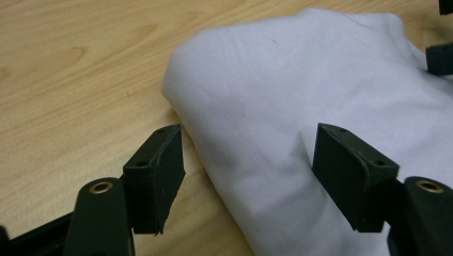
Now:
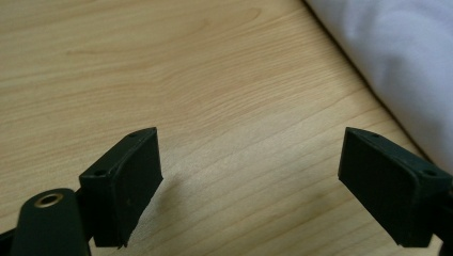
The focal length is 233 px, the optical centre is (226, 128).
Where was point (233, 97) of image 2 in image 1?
[25, 185]
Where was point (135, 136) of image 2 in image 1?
on the gripper
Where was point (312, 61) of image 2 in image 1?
[138, 116]
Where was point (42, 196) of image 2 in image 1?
on the gripper
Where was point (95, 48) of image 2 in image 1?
out of view
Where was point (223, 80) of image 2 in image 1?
[16, 161]
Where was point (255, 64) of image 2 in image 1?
[65, 130]
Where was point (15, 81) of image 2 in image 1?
out of view
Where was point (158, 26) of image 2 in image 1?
out of view
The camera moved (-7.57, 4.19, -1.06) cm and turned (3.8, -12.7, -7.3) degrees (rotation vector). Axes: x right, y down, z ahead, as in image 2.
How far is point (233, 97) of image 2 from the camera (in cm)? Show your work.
Match in image 1: (25, 185)
Lens distortion: small
Without the rotation = (25, 185) rotated by (-3.8, 12.7, 7.3) degrees = (94, 172)
Disparity in x = 94 - 233 = -139 px
Pixels from centre = 94 - 226 = -132 px
Depth = (focal length * move right - pixels from centre * move ahead) / disparity = (233 * (-7.57) - (-132) * (-1.06)) / (-139) = (-1763.81 - 139.92) / (-139) = -1903.73 / (-139) = 13.7 cm
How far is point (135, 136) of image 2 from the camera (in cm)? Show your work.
Match in image 1: it moves with the camera, so can't triangulate
Estimated depth: about 8.4 cm
